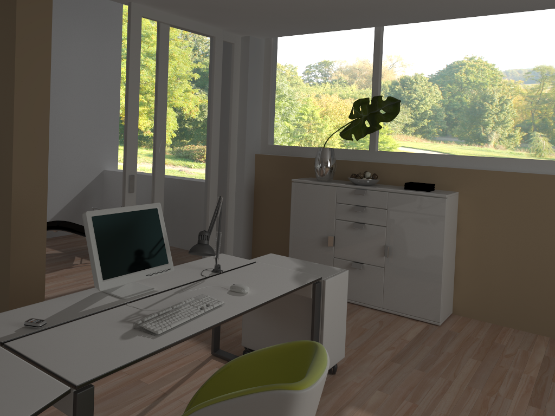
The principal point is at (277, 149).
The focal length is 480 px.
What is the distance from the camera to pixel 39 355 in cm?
174

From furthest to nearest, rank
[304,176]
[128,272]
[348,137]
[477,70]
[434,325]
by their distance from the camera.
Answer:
[304,176] → [348,137] → [477,70] → [434,325] → [128,272]

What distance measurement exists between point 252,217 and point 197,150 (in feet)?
3.81

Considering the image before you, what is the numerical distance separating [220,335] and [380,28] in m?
3.18

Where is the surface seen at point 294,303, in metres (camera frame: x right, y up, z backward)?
(0.11, -0.96, -2.97)

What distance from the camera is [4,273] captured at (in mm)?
3321

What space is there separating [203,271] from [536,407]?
2112 millimetres

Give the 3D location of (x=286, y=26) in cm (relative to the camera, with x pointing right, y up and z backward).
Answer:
(9, 123, -481)

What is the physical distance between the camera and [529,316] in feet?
12.8

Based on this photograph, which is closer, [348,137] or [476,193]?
[476,193]

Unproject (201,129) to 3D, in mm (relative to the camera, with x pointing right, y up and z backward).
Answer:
(-783, 199, -4907)

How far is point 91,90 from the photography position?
6.94 metres

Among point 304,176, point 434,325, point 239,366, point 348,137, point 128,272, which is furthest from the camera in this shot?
point 304,176

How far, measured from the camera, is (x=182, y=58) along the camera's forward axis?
4.65 m

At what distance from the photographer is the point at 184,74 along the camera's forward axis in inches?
184

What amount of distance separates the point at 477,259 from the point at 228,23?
10.5ft

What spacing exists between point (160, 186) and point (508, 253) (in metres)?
3.12

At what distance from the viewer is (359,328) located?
12.6 ft

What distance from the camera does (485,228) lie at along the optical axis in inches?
161

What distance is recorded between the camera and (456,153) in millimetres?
4337

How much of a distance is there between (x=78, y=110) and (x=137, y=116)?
3026mm

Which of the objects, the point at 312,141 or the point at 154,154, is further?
the point at 312,141
